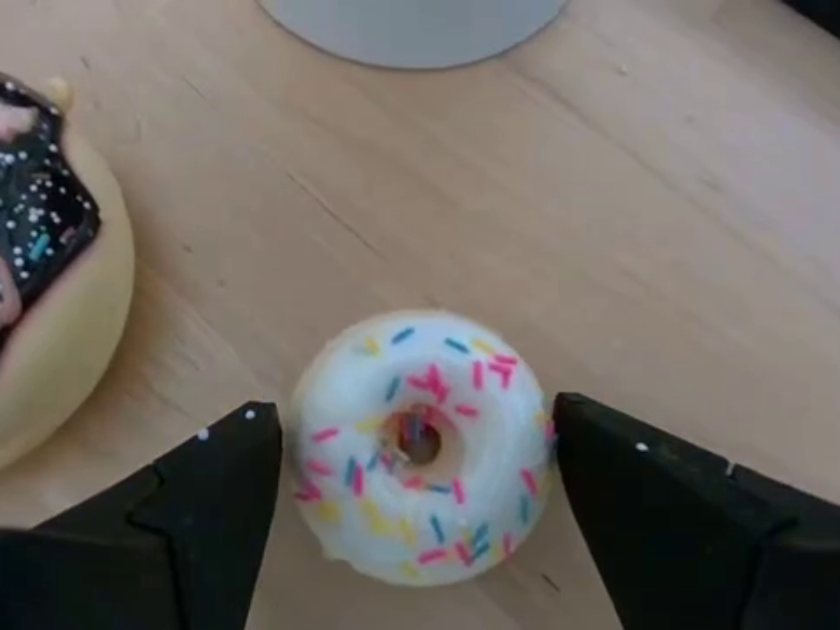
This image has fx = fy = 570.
small white donut pixel ... (415,459)
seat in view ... nope
